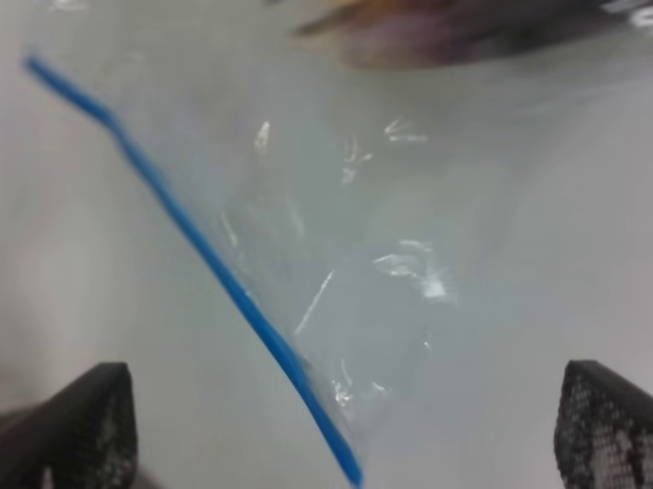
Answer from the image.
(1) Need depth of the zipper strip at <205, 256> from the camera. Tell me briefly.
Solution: It's roughly 365 millimetres from the lens.
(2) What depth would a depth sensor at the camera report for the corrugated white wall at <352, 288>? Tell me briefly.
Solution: I can't answer that: there isn't a corrugated white wall in the photo.
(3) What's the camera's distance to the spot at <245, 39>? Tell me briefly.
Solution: The camera is 317 millimetres from the spot at <245, 39>.
